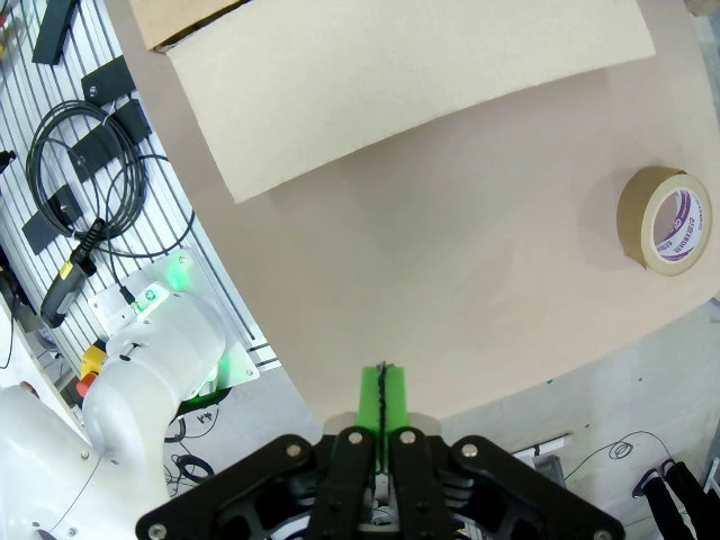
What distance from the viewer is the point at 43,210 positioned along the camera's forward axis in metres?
0.51

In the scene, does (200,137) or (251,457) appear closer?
(251,457)

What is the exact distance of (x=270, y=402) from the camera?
156.2 cm

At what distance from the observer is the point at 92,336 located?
2.029 feet

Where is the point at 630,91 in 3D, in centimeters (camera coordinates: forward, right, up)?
(31.3, 27.6, 19.2)

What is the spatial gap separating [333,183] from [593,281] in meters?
0.30

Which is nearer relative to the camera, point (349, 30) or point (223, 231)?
point (349, 30)

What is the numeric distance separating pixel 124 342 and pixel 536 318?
1.652 feet

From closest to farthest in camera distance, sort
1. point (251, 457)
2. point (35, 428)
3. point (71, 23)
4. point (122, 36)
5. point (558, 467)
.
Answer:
point (251, 457), point (35, 428), point (122, 36), point (71, 23), point (558, 467)

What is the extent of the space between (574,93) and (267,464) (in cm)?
39.5

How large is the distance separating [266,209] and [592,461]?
2153 mm

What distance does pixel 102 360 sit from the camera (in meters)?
0.59

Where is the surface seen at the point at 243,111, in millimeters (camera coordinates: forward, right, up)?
(248, -79, 113)

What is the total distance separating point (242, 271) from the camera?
1.327 feet

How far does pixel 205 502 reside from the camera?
8.0 centimetres

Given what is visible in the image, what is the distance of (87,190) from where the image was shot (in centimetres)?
51.9

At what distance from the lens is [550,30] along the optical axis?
8.40 inches
